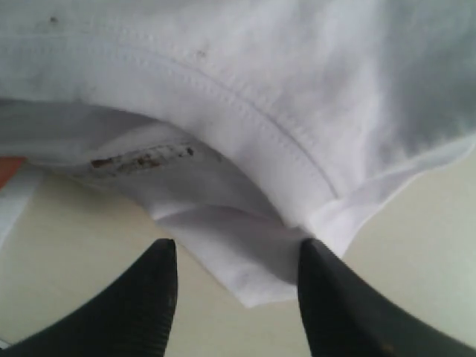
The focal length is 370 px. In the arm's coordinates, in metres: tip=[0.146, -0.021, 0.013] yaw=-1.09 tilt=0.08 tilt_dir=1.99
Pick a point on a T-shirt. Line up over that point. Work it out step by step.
T-shirt: pixel (252, 260)
Going straight down, the gripper lands at: (244, 235)
Offset right in the picture ≈ 0.003 m
Offset up in the picture ≈ -0.012 m
Picture right, in the arm's axes = (cos(yaw), sin(yaw)) = (cos(-1.09), sin(-1.09)) = (0.462, -0.887)
Picture up, in the arm's axes = (-sin(yaw), cos(yaw)) = (0.887, 0.462)
Move = offset right · picture right + offset up · picture up = 0.003 · (0.462, -0.887) + (-0.012) · (0.887, 0.462) = (-0.009, -0.008) m
New position = tip + move = (0.146, -0.021) + (-0.009, -0.008) = (0.137, -0.029) m
Distance to move = √((-0.009)² + (-0.008)²) = 0.012 m
Already lined up (within 0.02 m)? 0.012 < 0.02, so yes
